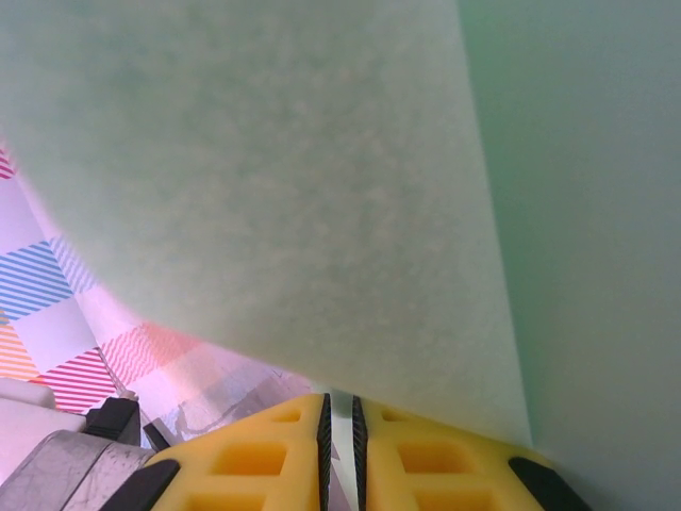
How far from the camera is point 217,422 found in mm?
216

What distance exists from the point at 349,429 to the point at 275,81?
3.04 inches

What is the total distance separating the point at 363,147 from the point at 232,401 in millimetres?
149

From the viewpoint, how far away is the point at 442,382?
6.9 centimetres

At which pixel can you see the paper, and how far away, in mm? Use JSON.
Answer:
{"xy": [320, 192], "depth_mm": 67}

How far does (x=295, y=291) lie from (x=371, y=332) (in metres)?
0.015

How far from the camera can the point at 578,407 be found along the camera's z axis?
53mm

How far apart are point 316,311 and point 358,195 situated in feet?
0.076

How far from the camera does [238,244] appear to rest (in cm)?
7.1

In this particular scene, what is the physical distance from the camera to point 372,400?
80 millimetres

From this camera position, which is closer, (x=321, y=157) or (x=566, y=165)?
(x=566, y=165)

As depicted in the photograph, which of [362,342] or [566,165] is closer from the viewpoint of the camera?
[566,165]

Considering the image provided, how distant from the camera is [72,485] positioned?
0.268ft

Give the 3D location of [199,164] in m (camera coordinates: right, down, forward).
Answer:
(-0.022, -0.015, 0.066)

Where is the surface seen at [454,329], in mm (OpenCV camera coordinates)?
(18, 11, 63)

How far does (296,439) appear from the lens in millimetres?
69

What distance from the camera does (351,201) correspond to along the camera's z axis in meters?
0.066
